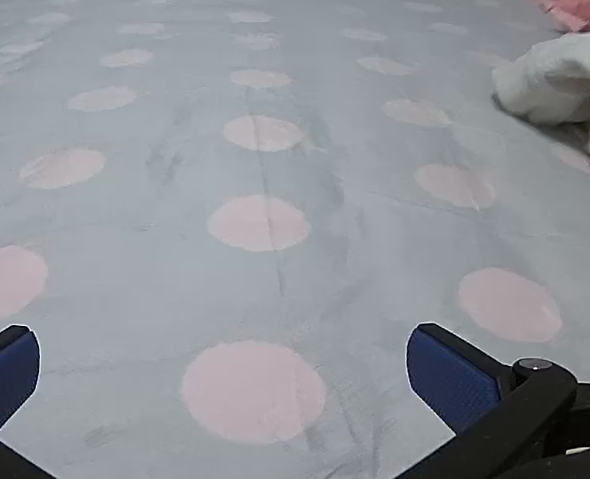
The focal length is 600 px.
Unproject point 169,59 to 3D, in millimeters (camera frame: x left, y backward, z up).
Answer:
(153, -702, 222)

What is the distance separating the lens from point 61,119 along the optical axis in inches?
21.31

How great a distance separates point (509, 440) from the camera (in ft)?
0.255

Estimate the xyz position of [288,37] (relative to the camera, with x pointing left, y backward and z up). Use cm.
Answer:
(0.6, -80.2, 28.2)

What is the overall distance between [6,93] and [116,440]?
0.485m

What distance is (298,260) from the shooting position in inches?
15.29

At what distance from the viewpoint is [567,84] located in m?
0.545

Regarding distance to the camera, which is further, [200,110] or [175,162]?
[200,110]

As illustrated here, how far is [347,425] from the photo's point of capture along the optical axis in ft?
0.915

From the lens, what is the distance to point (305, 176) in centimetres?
48.0

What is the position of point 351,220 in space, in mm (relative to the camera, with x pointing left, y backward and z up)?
(-41, -430, 14)

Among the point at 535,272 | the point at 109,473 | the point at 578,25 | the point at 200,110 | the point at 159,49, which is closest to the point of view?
the point at 109,473

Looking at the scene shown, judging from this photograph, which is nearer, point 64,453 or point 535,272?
point 64,453

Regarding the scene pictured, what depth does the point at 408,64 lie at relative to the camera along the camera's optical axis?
0.744 meters

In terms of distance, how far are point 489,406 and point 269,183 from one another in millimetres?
370

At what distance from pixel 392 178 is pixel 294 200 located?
0.305 ft

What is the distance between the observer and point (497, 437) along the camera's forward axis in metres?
0.078

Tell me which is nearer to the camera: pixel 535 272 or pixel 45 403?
pixel 45 403

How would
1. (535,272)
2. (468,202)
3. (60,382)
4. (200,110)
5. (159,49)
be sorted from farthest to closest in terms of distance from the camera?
(159,49) > (200,110) > (468,202) > (535,272) > (60,382)

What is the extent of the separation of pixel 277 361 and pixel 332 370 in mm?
29

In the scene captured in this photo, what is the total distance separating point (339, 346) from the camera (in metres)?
0.325

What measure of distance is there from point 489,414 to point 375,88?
2.001ft

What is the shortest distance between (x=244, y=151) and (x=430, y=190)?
0.162 metres
